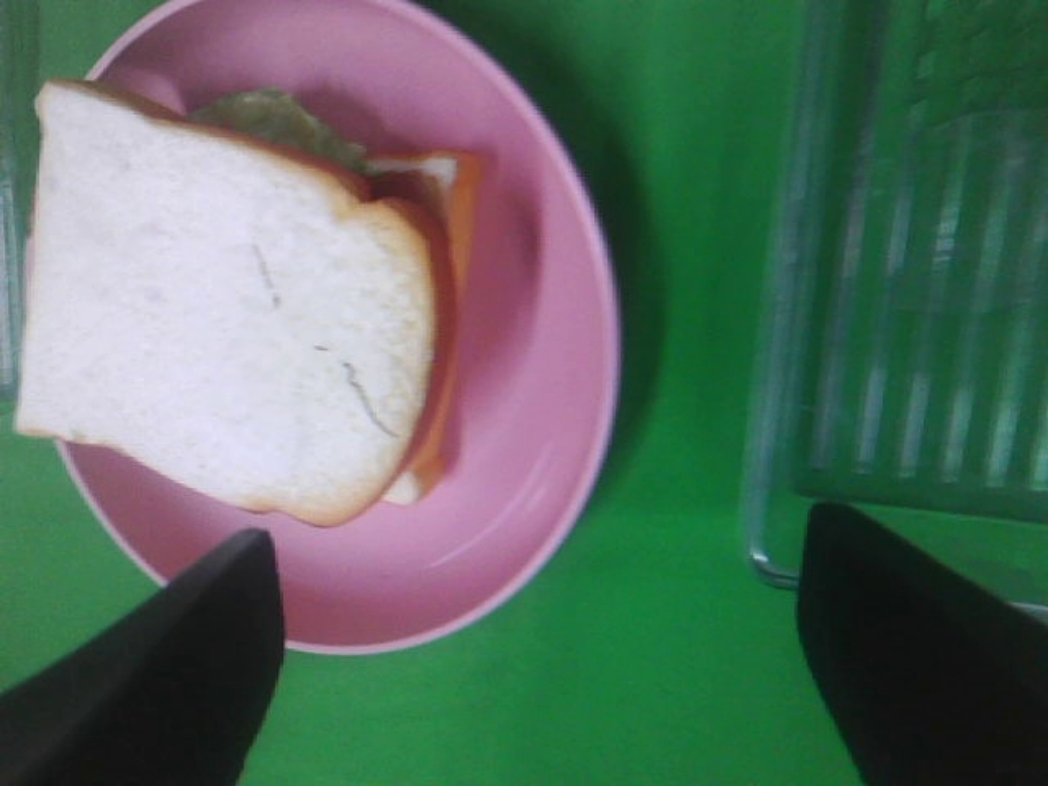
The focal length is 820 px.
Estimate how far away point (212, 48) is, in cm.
25.7
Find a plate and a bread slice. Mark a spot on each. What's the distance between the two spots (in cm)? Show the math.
Plate: pixel (395, 580), depth ≈ 27.8 cm
Bread slice: pixel (231, 311), depth ≈ 22.2 cm
Gap across the image ≈ 9.4 cm
Depth gap = 27.8 − 22.2 = 5.6 cm
Total distance = √(gap across the image² + depth gap²) = √(9.4² + 5.6²) = 10.9 cm
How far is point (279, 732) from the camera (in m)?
0.33
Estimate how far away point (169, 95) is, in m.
0.27
